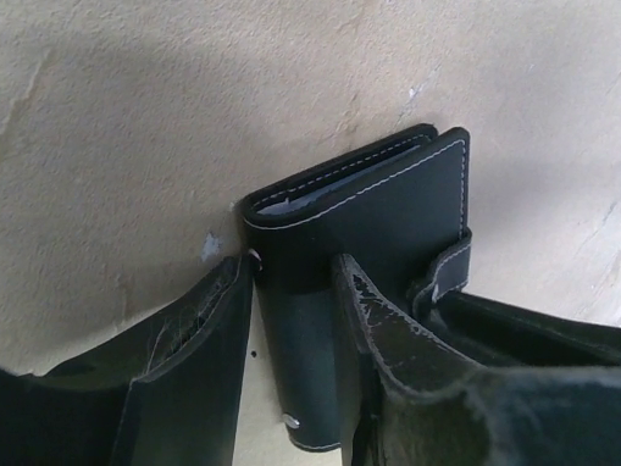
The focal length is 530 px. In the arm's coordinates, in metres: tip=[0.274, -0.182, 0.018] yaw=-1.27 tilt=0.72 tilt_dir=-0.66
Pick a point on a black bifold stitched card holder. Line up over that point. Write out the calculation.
Black bifold stitched card holder: pixel (377, 198)
Where the gripper would land: (289, 266)
Offset right in the picture ~ 0.028 m
Offset up in the picture ~ 0.015 m
Picture right, in the arm's axes = (cos(yaw), sin(yaw)) = (cos(-1.27), sin(-1.27)) = (0.296, -0.955)
Picture up, in the arm's axes = (-sin(yaw), cos(yaw)) = (0.955, 0.296)
Move = offset right * picture right + offset up * picture up = 0.028 * (0.296, -0.955) + 0.015 * (0.955, 0.296) = (0.023, -0.022) m
Goal = tip + move = (0.274, -0.182) + (0.023, -0.022) = (0.297, -0.204) m
Distance to move = sqrt(0.023**2 + (-0.022)**2) = 0.032 m
Lined up already (within 0.02 m)? 0.032 >= 0.02, so no
